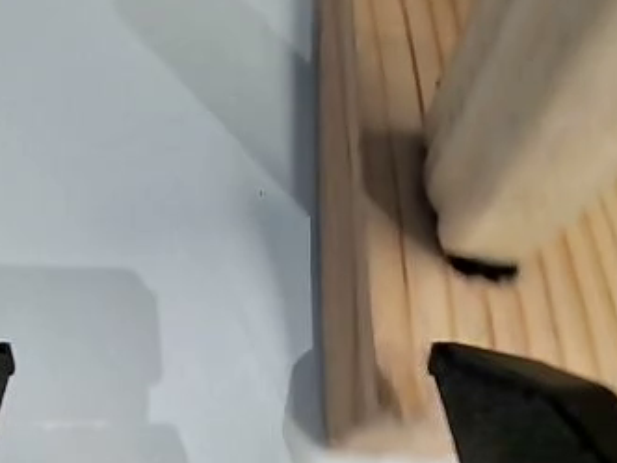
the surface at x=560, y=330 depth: 13.4 centimetres.
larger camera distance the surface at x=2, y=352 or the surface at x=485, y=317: The surface at x=485, y=317.
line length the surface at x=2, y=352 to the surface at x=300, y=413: 6.5 centimetres.
